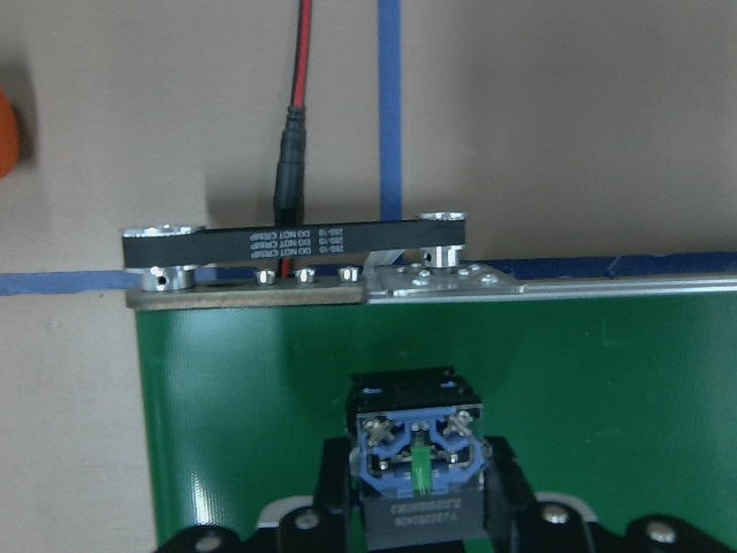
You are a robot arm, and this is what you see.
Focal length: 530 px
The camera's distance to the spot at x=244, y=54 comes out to 0.231 meters.
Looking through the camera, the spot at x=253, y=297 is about 0.176 meters away.
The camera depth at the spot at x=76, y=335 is 0.246 meters.
